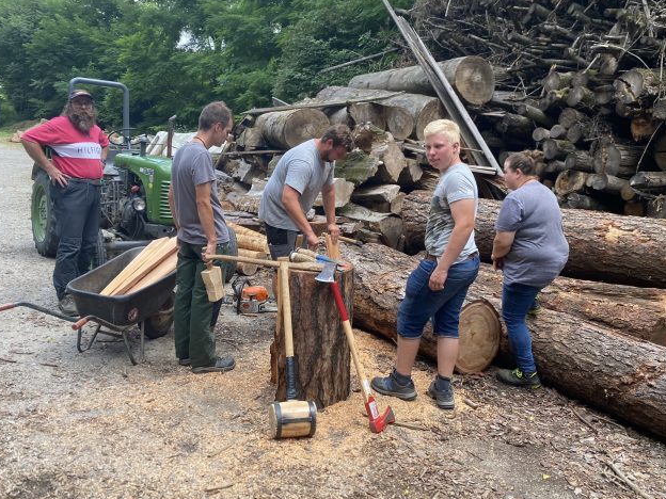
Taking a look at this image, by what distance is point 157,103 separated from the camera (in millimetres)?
22216

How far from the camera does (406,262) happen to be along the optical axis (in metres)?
5.65

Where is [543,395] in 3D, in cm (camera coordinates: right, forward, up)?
(149, 411, -103)

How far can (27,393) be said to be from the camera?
3661 mm

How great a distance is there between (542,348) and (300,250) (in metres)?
1.90

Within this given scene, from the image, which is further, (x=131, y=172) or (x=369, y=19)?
(x=369, y=19)

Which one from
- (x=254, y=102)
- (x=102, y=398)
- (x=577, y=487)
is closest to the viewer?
(x=577, y=487)

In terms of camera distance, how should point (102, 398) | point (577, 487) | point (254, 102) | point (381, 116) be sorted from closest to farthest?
point (577, 487) < point (102, 398) < point (381, 116) < point (254, 102)

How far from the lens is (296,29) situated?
567 inches

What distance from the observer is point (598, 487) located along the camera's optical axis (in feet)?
10.1

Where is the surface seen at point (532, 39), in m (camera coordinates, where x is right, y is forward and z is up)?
(2.93, 8.45, 3.09)

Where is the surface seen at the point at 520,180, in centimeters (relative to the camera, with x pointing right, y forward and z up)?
(132, 407, 49)

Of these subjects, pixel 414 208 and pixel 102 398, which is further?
pixel 414 208

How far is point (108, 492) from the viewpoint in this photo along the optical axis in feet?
8.95

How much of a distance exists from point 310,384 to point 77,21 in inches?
1389

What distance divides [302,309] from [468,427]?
49.3 inches

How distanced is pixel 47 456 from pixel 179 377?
3.72 ft

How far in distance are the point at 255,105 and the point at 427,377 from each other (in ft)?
44.5

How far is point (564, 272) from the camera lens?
5440 millimetres

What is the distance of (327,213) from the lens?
4694 mm

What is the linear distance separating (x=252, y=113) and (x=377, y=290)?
212 inches

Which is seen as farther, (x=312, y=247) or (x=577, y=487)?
(x=312, y=247)

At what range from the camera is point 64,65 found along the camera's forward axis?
108 ft
